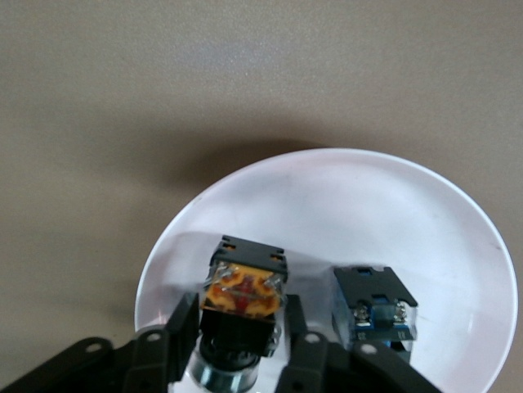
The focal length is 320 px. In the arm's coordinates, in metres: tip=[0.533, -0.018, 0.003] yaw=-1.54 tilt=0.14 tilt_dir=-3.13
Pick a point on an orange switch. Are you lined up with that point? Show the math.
Orange switch: at (243, 293)
Where the gripper would land: (242, 313)
Gap right in the picture: about 0.003 m
Gap up in the picture: about 0.026 m
Picture right, in the arm's axes = (cos(yaw), sin(yaw)) = (cos(-1.54), sin(-1.54)) = (0.031, -1.000)
Picture up, in the arm's axes = (-sin(yaw), cos(yaw)) = (1.000, 0.031)
Move = gap right * picture right + gap up * picture up = 0.003 * (0.031, -1.000) + 0.026 * (1.000, 0.031) = (0.026, -0.002) m
New position = tip + move = (0.533, -0.018) + (0.026, -0.002) = (0.559, -0.020) m
Length of the move = sqrt(0.026^2 + (-0.002)^2) = 0.026 m
Lined up (within 0.02 m)? 0.026 >= 0.02, so no
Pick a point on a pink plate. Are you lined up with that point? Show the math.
Pink plate: at (343, 196)
Where the gripper would land: (242, 313)
Gap right in the picture: about 0.050 m
Gap up in the picture: about 0.060 m
Picture right, in the arm's axes = (cos(yaw), sin(yaw)) = (cos(-1.54), sin(-1.54)) = (0.031, -1.000)
Picture up, in the arm's axes = (-sin(yaw), cos(yaw)) = (1.000, 0.031)
Move = gap right * picture right + gap up * picture up = 0.050 * (0.031, -1.000) + 0.060 * (1.000, 0.031) = (0.062, -0.048) m
New position = tip + move = (0.533, -0.018) + (0.062, -0.048) = (0.595, -0.066) m
Length of the move = sqrt(0.062^2 + (-0.048)^2) = 0.078 m
Lined up (within 0.02 m)? 0.078 >= 0.02, so no
